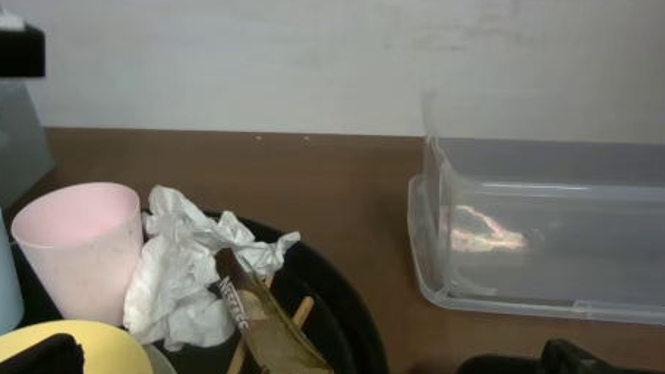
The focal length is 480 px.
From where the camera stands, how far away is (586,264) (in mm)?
384

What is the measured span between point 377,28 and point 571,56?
0.226 metres

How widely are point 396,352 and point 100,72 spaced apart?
1.744 feet

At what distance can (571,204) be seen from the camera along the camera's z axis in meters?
0.382

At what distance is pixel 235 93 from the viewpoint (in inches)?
24.19

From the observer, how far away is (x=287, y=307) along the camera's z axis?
1.115 ft

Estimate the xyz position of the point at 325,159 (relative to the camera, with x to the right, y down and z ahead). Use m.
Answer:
(-0.009, -0.033, 0.566)

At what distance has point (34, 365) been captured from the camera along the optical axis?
0.251 feet

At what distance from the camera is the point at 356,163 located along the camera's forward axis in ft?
1.832

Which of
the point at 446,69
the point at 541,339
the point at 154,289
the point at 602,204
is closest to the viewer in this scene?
the point at 154,289

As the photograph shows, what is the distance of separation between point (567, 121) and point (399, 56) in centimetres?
22.3

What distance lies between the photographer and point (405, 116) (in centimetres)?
61.2

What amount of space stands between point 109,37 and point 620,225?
1.951ft

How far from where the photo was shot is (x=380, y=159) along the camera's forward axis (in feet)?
1.858

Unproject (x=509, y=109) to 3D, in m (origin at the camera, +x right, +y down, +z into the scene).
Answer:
(0.216, -0.096, 0.595)

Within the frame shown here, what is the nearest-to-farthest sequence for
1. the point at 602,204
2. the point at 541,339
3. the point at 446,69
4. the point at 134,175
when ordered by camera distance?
1. the point at 541,339
2. the point at 602,204
3. the point at 134,175
4. the point at 446,69

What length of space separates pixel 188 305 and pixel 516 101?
462 millimetres

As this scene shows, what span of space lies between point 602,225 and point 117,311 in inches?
14.40

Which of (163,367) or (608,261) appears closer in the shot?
(163,367)

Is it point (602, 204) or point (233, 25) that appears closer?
point (602, 204)

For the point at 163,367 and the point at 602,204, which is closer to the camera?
the point at 163,367

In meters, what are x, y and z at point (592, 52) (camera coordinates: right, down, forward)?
(0.295, -0.154, 0.554)

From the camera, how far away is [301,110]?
619 mm
